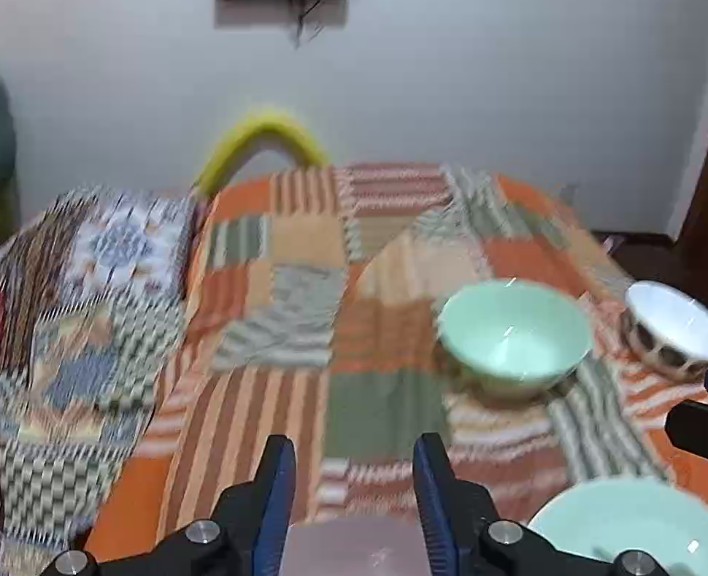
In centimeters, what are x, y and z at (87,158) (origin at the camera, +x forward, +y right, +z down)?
(128.7, -89.5, -46.2)

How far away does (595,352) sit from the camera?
0.411 metres

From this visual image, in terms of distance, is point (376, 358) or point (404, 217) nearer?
point (376, 358)

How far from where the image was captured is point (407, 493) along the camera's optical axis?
0.301 meters

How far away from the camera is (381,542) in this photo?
0.238 meters

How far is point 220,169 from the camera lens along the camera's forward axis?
1.416 meters

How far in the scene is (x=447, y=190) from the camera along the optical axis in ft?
2.574

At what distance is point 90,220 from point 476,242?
24.97 inches

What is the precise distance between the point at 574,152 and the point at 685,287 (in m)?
0.910

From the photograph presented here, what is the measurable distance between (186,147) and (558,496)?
4.761 feet

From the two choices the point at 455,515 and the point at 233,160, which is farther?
the point at 233,160

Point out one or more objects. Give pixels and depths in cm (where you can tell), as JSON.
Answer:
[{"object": "green bowl", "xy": [514, 340], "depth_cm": 43.3}, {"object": "green plate", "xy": [649, 541], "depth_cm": 23.3}, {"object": "quilt", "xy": [240, 388], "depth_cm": 39.0}, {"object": "white bowl", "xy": [678, 333]}]

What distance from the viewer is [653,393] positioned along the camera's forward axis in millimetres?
369

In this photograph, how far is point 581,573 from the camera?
0.065m

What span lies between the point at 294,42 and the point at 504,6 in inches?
29.59

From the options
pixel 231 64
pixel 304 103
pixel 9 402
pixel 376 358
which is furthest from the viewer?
pixel 304 103

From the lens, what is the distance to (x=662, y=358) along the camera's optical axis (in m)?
0.382

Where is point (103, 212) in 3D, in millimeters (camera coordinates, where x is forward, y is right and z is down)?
(678, -428, -139)
